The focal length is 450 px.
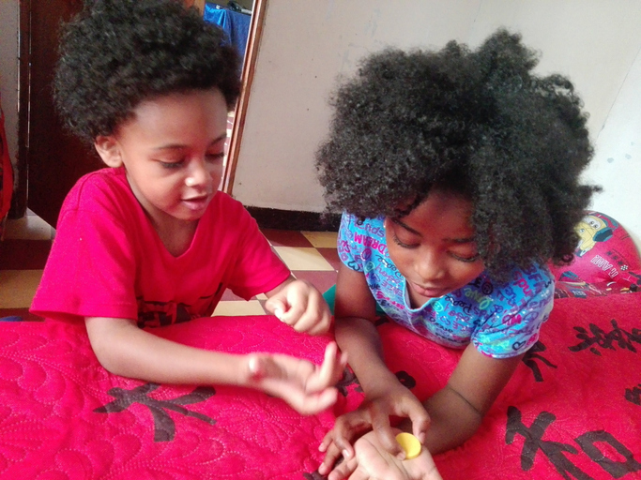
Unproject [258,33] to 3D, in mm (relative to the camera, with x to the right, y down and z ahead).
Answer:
(-247, -824, 1811)

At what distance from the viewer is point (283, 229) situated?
2.28 m

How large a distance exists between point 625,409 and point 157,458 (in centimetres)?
82

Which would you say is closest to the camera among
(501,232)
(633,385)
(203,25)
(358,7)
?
(501,232)

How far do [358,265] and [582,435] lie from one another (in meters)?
0.46

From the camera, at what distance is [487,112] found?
1.90 ft

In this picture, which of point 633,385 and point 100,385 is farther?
point 633,385

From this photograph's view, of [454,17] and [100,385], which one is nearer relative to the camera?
[100,385]

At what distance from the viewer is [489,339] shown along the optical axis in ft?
2.36

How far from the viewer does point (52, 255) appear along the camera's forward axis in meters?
0.63

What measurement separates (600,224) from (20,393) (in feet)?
6.44

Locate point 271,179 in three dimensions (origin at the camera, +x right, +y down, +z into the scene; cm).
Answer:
(-23, -29, 215)

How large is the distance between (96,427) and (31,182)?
145cm

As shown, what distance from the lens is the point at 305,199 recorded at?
2.26 metres

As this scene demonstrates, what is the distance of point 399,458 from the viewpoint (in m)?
0.58

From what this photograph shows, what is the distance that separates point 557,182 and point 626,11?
5.60 feet

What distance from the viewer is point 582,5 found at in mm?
1854

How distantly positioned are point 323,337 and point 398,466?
270 mm

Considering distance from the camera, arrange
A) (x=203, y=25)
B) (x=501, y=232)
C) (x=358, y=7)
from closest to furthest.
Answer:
(x=501, y=232)
(x=203, y=25)
(x=358, y=7)

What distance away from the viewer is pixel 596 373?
927 millimetres

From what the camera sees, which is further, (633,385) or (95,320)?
(633,385)

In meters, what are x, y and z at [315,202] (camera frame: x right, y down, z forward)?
(-0.02, -0.19, 2.29)

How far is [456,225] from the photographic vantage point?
58 cm
